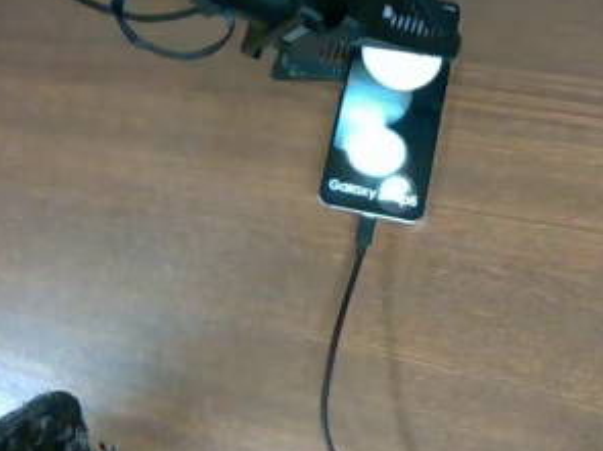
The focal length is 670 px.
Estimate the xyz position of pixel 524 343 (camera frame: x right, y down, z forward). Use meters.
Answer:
(0.139, 0.074, 0.401)

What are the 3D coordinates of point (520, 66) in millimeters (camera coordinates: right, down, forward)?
(152, -111, 441)

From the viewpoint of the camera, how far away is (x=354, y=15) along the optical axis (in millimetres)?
350

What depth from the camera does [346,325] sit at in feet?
1.47

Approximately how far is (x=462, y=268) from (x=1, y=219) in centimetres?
38.0

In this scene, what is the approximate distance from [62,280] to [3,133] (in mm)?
152

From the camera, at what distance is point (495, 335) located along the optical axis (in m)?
0.41

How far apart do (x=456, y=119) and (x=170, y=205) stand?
0.23m

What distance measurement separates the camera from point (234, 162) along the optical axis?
0.51 metres

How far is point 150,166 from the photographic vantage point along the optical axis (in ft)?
1.77

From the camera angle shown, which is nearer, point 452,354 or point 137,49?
point 452,354

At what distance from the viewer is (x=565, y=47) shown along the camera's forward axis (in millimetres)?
431

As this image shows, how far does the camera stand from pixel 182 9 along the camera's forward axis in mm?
566

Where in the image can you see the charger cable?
[332,360]

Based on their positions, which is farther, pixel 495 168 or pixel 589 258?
pixel 495 168

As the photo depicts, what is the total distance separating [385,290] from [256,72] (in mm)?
203

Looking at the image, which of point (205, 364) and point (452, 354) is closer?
point (452, 354)

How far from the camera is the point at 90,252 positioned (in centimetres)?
54.0
